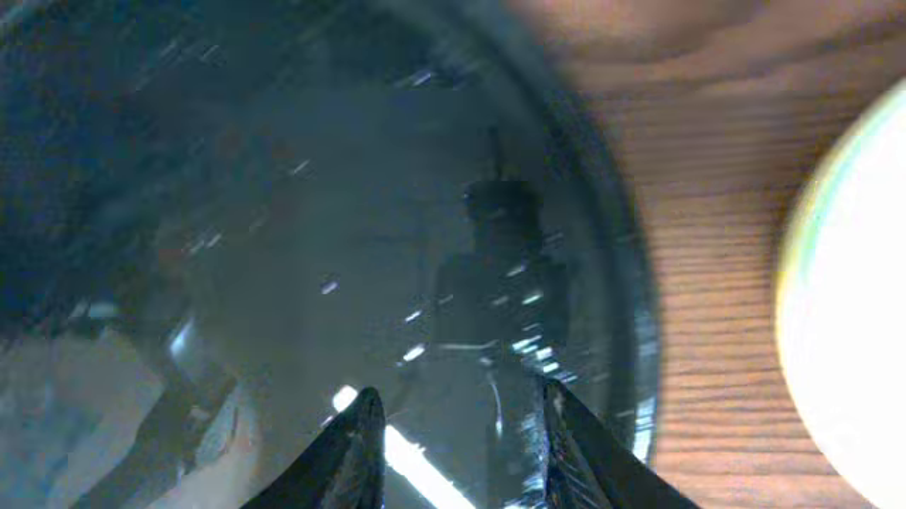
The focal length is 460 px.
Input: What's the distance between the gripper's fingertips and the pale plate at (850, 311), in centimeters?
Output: Around 16.7 cm.
